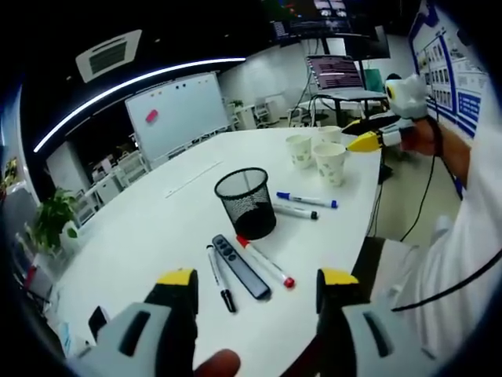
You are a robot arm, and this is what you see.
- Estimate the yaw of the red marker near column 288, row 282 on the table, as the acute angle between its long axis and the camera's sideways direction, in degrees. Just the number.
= 54
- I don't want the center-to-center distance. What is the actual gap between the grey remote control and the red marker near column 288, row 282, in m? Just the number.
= 0.014
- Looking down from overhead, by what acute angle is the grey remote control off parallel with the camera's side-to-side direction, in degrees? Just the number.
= 55
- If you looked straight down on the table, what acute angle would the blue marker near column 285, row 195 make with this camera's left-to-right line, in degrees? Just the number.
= 37
